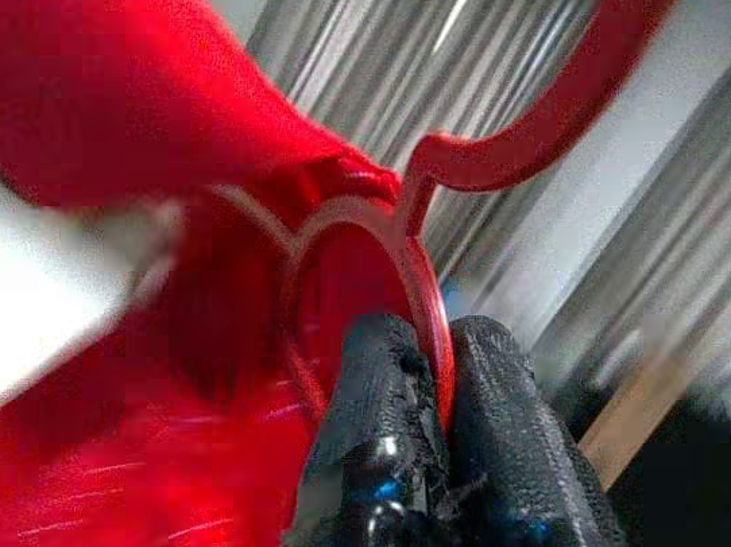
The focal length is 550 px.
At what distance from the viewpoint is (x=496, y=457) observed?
60 millimetres

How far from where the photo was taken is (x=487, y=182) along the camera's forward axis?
0.221ft

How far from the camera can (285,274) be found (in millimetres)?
153

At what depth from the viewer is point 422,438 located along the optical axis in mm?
61

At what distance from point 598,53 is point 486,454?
45mm

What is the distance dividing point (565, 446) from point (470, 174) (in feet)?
0.115

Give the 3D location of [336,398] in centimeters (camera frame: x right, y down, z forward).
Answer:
(-0.4, 1.6, 6.7)

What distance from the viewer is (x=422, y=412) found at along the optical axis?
6.4cm

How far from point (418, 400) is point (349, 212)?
5.9 cm

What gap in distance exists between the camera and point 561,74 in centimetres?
6.1

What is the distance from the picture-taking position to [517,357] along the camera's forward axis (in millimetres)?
77

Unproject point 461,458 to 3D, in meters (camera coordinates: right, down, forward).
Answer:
(0.011, 0.022, 0.064)

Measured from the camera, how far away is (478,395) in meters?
0.069

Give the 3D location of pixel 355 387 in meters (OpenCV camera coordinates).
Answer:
(-0.001, 0.014, 0.066)

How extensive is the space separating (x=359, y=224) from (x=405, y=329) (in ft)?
0.138

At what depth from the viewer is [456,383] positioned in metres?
0.073
